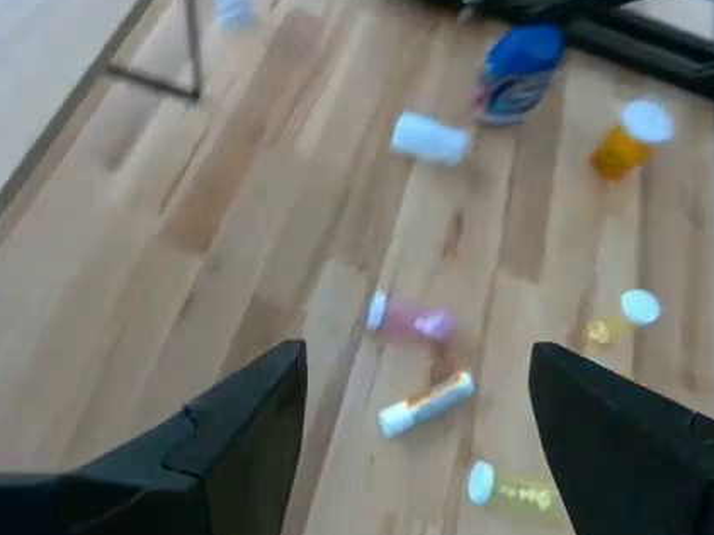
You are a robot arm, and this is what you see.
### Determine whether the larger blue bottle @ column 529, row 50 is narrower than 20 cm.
Yep

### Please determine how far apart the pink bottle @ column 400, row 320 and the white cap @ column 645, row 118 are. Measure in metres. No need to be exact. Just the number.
0.29

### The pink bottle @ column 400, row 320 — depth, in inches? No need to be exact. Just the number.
17

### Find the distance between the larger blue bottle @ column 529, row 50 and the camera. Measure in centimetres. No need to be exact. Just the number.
46

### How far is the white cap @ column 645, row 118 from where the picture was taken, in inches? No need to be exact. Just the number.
19

